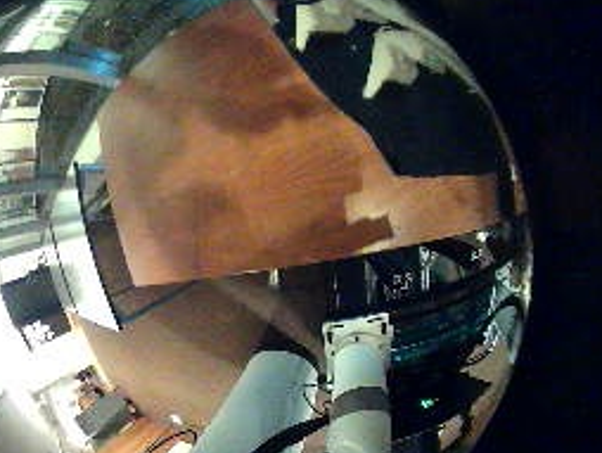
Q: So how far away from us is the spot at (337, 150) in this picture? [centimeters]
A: about 25.8 cm
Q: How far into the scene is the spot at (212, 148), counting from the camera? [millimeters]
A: about 270 mm
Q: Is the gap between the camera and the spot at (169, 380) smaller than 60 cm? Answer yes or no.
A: no
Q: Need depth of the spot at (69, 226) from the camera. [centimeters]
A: about 34.7 cm
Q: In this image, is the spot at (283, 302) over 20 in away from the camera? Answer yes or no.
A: yes
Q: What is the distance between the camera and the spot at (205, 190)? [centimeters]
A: about 27.7 cm
